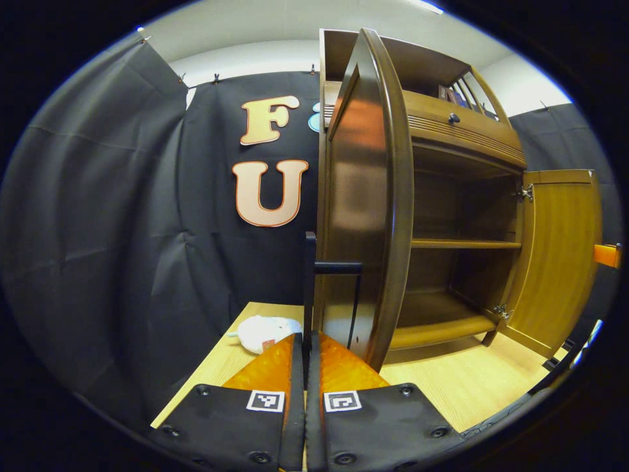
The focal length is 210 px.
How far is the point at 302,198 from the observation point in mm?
848

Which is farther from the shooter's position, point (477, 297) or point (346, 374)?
point (477, 297)

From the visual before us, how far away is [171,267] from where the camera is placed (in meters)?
0.726

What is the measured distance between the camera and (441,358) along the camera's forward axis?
42.5 cm

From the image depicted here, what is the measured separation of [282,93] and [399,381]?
1.331 meters

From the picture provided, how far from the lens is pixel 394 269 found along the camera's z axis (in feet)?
0.372

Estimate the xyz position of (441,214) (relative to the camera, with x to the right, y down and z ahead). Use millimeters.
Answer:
(485, -96, 691)

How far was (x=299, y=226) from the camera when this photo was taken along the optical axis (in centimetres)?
86.6

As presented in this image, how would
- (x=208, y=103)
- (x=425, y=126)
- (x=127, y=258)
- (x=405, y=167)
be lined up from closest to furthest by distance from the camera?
(x=405, y=167)
(x=425, y=126)
(x=127, y=258)
(x=208, y=103)

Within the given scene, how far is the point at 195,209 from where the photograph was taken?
0.829 meters

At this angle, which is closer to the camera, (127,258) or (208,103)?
(127,258)

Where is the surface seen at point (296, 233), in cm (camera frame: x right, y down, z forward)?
(-7.5, -1.4, 87.1)

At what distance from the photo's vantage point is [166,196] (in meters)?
0.705

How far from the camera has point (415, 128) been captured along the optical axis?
32.7 centimetres

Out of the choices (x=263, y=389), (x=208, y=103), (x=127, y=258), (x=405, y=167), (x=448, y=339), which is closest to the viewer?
(x=263, y=389)

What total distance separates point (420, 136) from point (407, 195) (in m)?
0.327

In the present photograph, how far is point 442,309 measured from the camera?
59.8 centimetres

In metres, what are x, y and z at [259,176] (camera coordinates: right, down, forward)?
(-0.231, -0.291, 0.840)

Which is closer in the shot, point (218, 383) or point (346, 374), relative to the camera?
point (346, 374)

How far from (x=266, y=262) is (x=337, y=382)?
2.800 feet

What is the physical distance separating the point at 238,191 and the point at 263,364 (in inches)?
34.27

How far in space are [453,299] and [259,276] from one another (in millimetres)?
841

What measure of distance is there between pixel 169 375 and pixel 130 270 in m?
0.594
